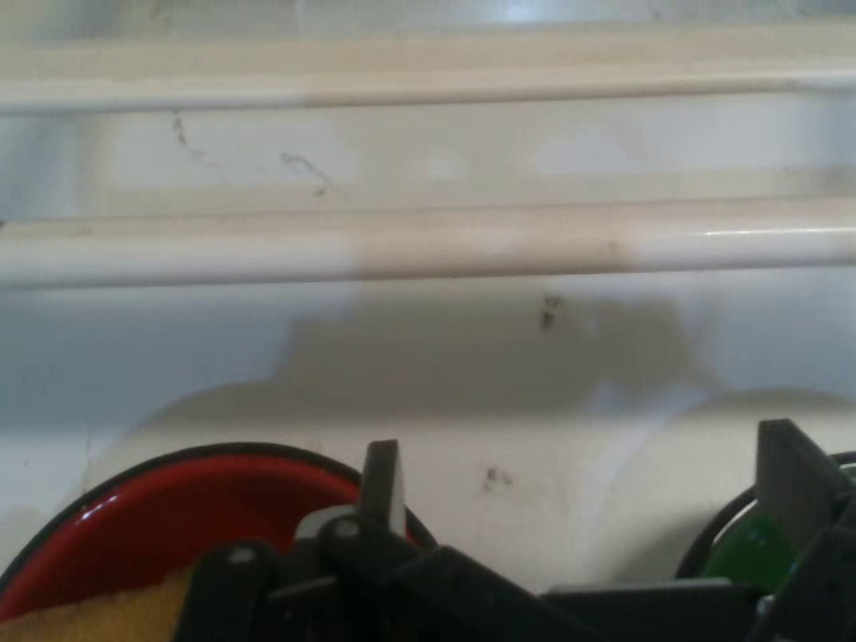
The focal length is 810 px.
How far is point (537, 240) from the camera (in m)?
0.21
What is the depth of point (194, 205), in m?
0.36
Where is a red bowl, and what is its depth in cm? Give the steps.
Position in the image: (141, 527)
Endpoints: (17, 555), (351, 470)
Apparent size = √((351 − 17)² + (555 − 470)²) = 345 px
Actual size ≈ 9.8 cm
Depth = focal length × actual size / apparent size = 810 × 9.8 / 345 = 23.0 cm
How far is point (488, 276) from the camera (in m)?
0.22
